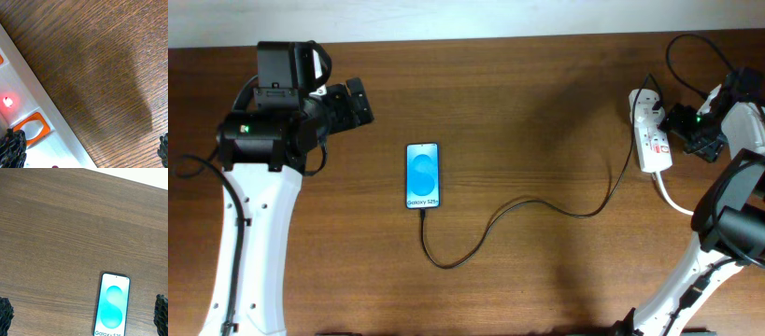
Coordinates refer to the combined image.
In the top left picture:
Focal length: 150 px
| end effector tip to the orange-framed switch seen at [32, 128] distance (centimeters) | 4.2 |
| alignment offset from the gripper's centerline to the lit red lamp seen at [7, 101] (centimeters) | 5.6 to the left, 2.0 up |
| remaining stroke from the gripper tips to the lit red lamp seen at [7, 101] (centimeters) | 1.1 |
